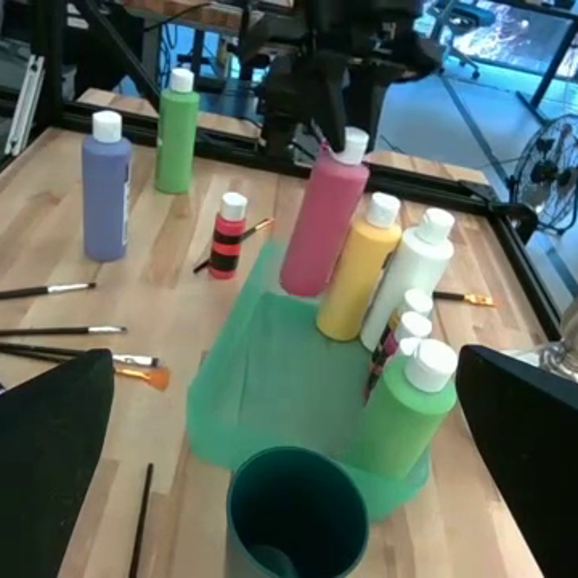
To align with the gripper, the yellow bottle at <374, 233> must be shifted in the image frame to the left.
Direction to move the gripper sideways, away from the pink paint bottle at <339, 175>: left.
